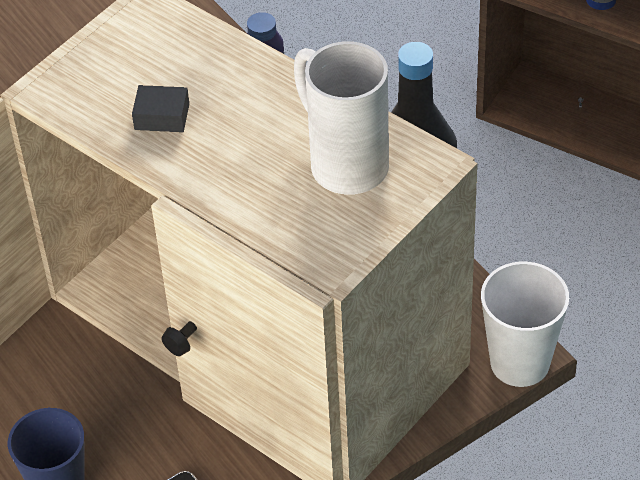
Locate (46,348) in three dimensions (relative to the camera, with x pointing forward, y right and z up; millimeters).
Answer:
(1821, -264, -105)

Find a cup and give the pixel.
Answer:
(523, 307)

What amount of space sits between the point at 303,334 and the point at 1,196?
34.8 centimetres

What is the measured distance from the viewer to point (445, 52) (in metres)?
3.38

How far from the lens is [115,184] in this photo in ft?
6.04

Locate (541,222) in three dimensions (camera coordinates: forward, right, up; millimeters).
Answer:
(3115, 365, 29)

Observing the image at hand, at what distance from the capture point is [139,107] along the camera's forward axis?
1602mm

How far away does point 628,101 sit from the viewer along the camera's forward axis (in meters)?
3.27

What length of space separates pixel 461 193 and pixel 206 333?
25.8cm

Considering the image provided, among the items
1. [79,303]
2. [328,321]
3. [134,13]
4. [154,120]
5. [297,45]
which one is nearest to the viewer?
[328,321]

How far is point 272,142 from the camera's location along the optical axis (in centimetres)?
159.7

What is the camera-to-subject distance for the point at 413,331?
64.44 inches

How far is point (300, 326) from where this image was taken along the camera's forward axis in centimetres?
152.3

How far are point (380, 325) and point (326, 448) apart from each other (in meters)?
0.14

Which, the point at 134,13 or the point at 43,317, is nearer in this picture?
the point at 134,13

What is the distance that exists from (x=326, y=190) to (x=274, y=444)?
270 mm

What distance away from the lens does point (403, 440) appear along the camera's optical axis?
1738 mm
